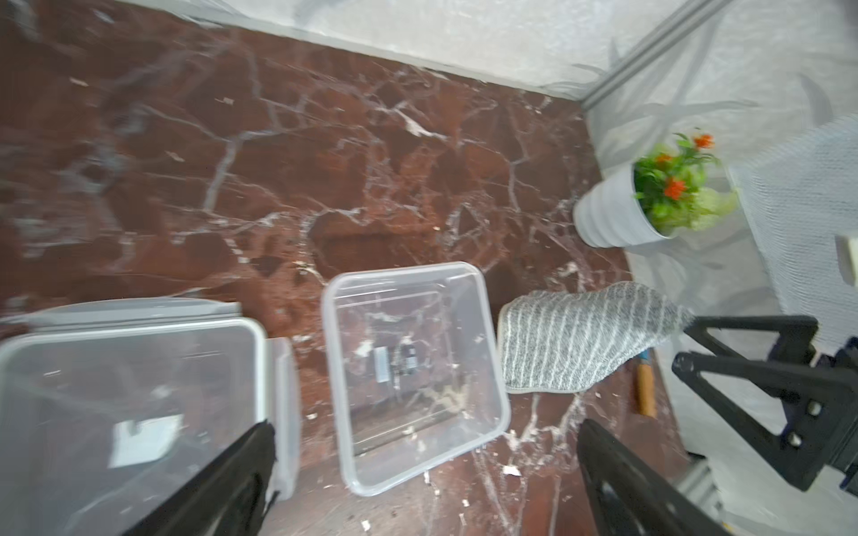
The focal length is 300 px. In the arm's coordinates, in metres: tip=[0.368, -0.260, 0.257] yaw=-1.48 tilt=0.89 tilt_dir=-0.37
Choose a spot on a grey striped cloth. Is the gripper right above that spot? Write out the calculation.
Grey striped cloth: pixel (567, 337)
Going straight down, the gripper lands at: (307, 389)
Offset right in the picture ≈ 0.275 m
Offset up in the picture ≈ 0.051 m
Picture right, in the arm's axes = (cos(yaw), sin(yaw)) = (cos(-1.48), sin(-1.48)) = (0.091, -0.996)
Picture up, in the arm's axes = (-sin(yaw), cos(yaw)) = (0.996, 0.091)
Move = offset right * picture right + offset up * picture up = 0.275 * (0.091, -0.996) + 0.051 * (0.996, 0.091) = (0.076, -0.269) m
New position = tip + move = (0.368, -0.260) + (0.076, -0.269) = (0.444, -0.529) m
Length of the move = sqrt(0.076^2 + (-0.269)^2) = 0.280 m
Lined up (within 0.02 m)? 0.280 >= 0.02, so no
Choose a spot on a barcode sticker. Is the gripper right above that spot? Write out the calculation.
Barcode sticker: pixel (382, 363)
Going straight down, the gripper lands at: (307, 389)
Offset right in the picture ≈ 0.078 m
Offset up in the picture ≈ 0.024 m
Picture right, in the arm's axes = (cos(yaw), sin(yaw)) = (cos(-1.48), sin(-1.48)) = (0.091, -0.996)
Picture up, in the arm's axes = (-sin(yaw), cos(yaw)) = (0.996, 0.091)
Move = offset right * picture right + offset up * picture up = 0.078 * (0.091, -0.996) + 0.024 * (0.996, 0.091) = (0.031, -0.076) m
New position = tip + move = (0.368, -0.260) + (0.031, -0.076) = (0.399, -0.336) m
Length of the move = sqrt(0.031^2 + (-0.076)^2) = 0.082 m
Lined up (within 0.02 m)? 0.082 >= 0.02, so no
